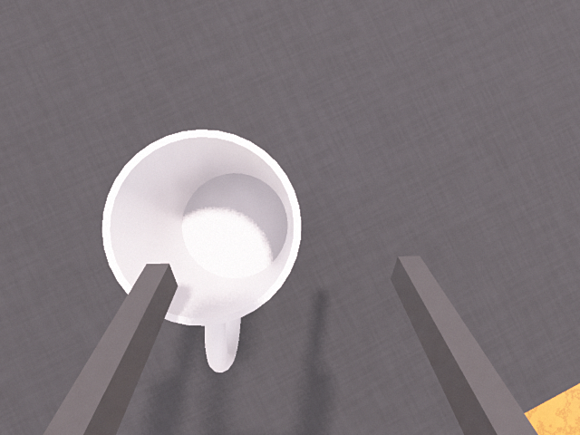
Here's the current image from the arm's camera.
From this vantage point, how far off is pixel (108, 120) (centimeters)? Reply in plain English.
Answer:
Seen from the camera, pixel (108, 120) lies at a depth of 19.1 centimeters.
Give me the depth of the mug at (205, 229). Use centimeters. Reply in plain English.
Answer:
The z-distance from the camera to the mug at (205, 229) is 18.8 centimeters.
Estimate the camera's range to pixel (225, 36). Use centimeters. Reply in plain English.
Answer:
The camera is separated from pixel (225, 36) by 19.7 centimeters.
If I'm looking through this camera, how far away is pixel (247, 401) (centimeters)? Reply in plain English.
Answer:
Looking through the camera, pixel (247, 401) is about 19.1 centimeters away.
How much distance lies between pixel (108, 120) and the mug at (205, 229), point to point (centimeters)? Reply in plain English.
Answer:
The 3D distance between pixel (108, 120) and the mug at (205, 229) comes to 11.1 centimeters.
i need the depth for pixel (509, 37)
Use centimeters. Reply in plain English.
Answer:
The depth of pixel (509, 37) is 20.7 centimeters.
